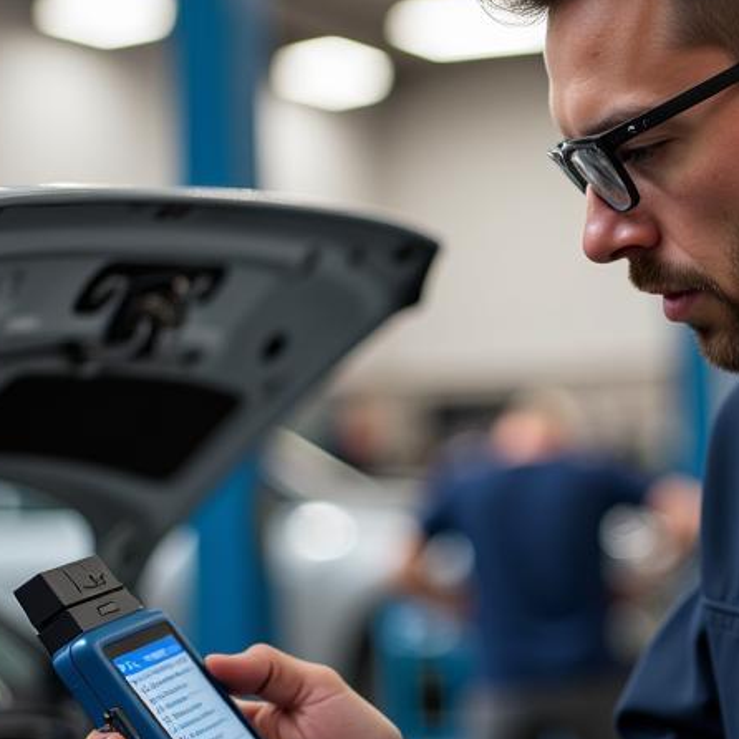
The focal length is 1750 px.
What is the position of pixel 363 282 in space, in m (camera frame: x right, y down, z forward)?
(0.00, -0.09, 1.78)

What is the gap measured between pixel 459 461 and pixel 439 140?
27.2 ft

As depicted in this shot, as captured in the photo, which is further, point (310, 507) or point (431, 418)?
point (431, 418)

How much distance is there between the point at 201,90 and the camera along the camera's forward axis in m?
4.03

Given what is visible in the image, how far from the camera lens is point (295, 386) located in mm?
1861

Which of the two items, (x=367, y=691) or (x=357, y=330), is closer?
(x=357, y=330)

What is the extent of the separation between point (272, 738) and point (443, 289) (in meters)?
12.0

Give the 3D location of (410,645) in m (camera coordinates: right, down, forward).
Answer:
(0.15, 1.01, 6.41)

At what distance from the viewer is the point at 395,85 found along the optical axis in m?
13.7

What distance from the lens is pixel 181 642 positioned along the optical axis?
4.39ft

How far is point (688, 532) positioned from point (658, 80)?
11.9 feet

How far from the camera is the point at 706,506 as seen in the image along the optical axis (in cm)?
159

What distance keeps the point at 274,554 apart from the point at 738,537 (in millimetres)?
2763

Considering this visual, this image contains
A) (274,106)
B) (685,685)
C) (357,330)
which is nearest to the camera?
(685,685)

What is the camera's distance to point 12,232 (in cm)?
138

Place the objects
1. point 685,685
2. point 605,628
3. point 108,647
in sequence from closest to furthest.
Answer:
1. point 108,647
2. point 685,685
3. point 605,628

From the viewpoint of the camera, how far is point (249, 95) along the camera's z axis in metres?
4.03

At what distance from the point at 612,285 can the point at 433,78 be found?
7.19 feet

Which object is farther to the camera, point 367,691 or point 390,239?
point 367,691

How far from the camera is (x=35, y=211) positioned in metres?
1.35

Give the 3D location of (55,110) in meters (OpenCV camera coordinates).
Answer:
(-1.89, -1.56, 11.01)

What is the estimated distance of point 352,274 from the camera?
1.75 metres

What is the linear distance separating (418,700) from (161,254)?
515cm
